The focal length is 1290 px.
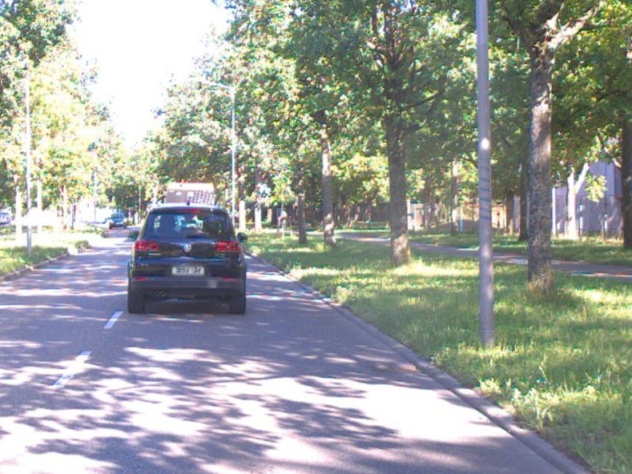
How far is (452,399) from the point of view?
36.3 ft

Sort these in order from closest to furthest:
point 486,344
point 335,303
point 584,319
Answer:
point 486,344 < point 584,319 < point 335,303

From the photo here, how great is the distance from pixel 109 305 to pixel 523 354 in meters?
10.6

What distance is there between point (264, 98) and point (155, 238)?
35.0 metres

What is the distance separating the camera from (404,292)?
74.5ft

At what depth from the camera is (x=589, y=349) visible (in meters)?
12.4

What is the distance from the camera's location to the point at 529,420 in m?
9.58

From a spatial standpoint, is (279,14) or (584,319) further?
(279,14)

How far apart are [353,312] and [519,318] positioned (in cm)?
433

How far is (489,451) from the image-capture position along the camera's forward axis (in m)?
8.65

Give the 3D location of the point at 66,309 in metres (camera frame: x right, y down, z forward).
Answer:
(-4.09, 1.13, 20.99)

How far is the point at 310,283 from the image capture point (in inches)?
1108

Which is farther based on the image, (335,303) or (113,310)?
(335,303)

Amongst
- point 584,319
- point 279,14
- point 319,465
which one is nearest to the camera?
point 319,465

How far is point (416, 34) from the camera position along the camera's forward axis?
27.3 meters

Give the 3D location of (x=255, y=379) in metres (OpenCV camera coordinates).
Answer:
(-0.58, 1.28, 12.26)

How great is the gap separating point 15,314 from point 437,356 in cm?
916

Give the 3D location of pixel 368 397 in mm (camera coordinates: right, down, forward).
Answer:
(445, 1299, 11029)

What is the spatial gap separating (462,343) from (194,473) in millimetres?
6331

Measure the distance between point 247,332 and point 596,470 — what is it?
31.1 feet

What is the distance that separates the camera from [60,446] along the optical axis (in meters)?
8.63

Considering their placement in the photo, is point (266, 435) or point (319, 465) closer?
point (319, 465)

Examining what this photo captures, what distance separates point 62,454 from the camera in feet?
27.1
